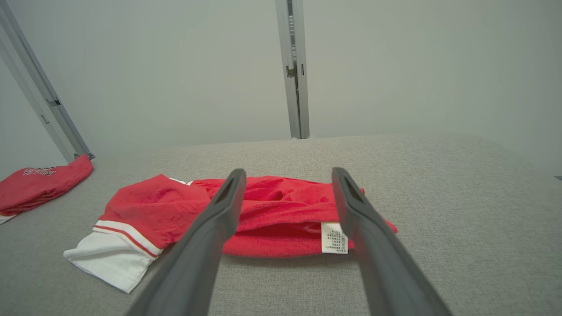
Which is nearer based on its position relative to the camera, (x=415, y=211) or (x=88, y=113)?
(x=415, y=211)

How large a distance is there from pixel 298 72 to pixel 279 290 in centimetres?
65.9

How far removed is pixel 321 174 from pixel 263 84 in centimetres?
50.0

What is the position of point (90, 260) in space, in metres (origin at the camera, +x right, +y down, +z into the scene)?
(-0.249, 0.134, 0.272)

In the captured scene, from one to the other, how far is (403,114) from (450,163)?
42.8 centimetres

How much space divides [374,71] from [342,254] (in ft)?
2.072

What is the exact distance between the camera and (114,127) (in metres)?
0.920

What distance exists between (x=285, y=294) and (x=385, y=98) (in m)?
0.700

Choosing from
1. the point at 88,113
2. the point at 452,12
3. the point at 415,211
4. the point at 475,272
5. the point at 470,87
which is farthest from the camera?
the point at 88,113

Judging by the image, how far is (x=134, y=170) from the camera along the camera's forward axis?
47.8 cm

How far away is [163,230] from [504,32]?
37.58 inches

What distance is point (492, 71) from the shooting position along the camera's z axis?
63.9 cm

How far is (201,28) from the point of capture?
0.693 meters

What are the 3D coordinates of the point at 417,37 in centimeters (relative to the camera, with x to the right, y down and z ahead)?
(40.1, -35.5, 62.8)

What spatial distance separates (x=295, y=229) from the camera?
0.237 metres

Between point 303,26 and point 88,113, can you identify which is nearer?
point 303,26

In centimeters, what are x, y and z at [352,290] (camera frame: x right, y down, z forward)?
(7.1, 13.3, 21.5)

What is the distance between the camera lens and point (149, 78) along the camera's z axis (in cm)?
79.5

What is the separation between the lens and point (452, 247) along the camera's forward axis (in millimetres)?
235

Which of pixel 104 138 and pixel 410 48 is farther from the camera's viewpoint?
pixel 104 138

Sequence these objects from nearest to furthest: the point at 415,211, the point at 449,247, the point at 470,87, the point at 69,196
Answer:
the point at 449,247 → the point at 415,211 → the point at 69,196 → the point at 470,87

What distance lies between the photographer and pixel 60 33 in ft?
2.434

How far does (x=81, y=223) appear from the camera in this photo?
344 mm
